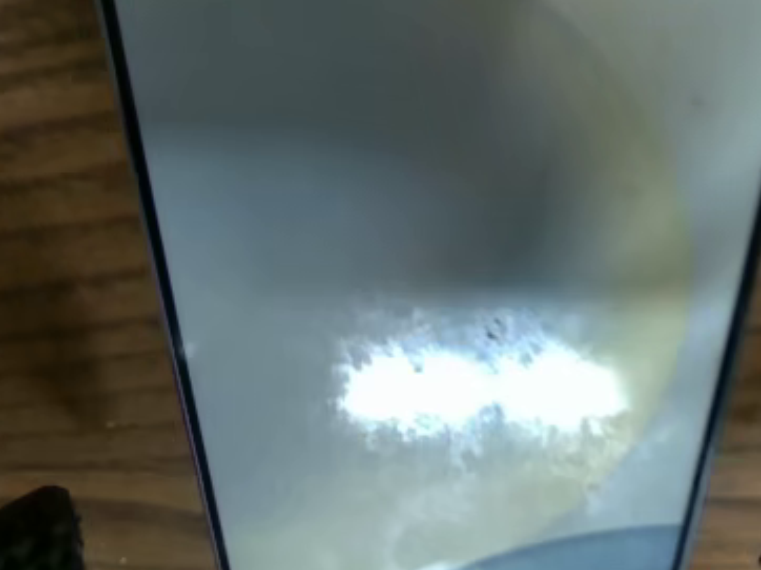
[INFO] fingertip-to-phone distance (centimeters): 5.8
